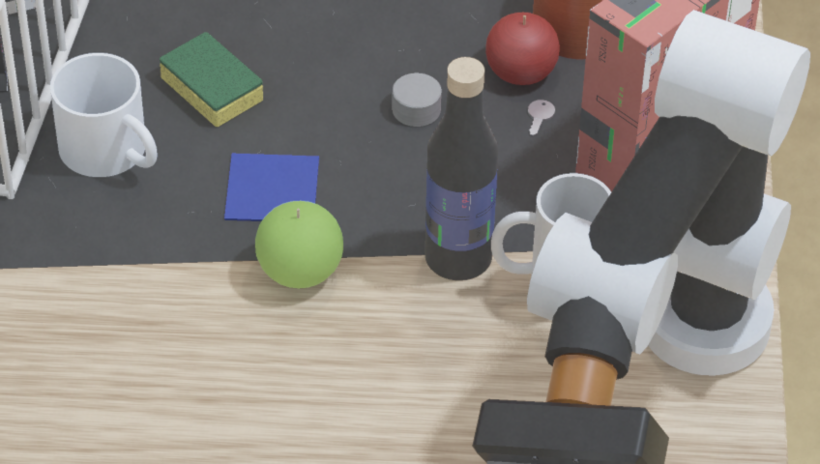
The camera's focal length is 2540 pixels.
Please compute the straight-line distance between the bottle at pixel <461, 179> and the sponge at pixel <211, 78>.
About 0.33 m.
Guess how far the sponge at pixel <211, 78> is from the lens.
About 2.35 m.
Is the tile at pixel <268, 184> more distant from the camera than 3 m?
Nope.
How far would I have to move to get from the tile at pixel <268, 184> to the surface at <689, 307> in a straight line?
About 0.41 m.
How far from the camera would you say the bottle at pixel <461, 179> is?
About 2.13 m.
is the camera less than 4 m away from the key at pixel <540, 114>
Yep.
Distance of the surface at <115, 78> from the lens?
About 2.32 m.
